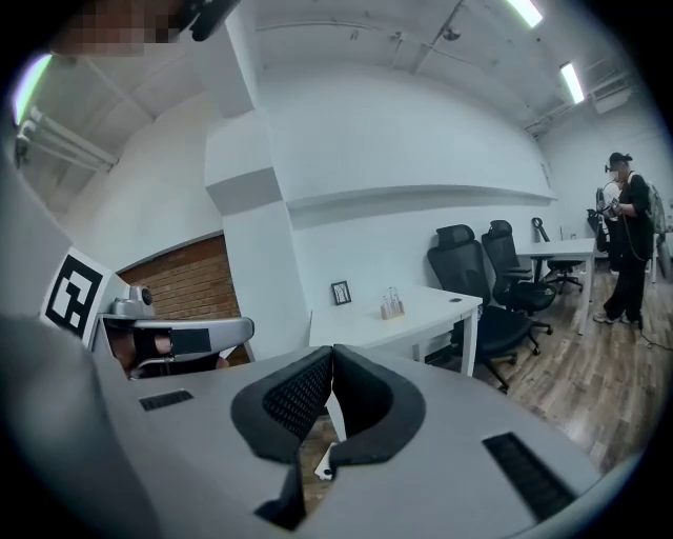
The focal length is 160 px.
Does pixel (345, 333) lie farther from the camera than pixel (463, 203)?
no
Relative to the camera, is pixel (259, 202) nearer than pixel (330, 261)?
yes
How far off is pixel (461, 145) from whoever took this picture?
Maybe 108.4 centimetres.
